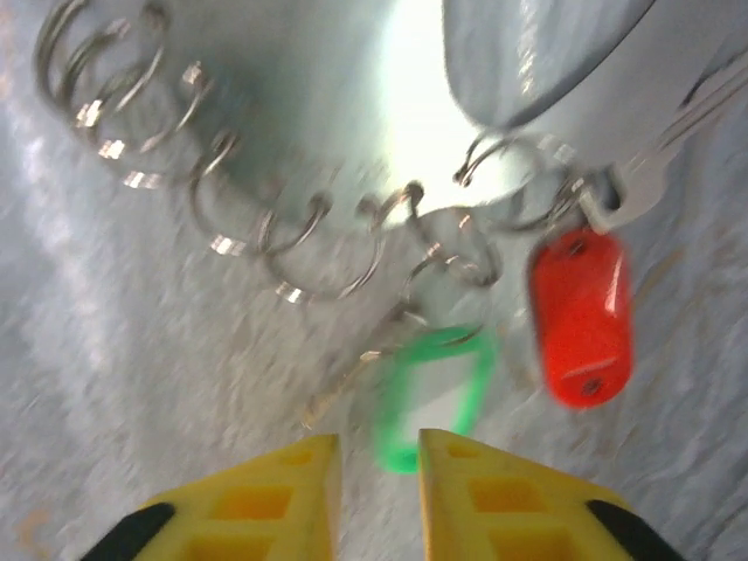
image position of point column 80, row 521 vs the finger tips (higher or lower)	lower
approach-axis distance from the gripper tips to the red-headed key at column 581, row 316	22 millimeters
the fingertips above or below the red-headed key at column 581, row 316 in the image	below
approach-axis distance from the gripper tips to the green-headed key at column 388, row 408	16 millimeters
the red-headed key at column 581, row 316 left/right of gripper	right
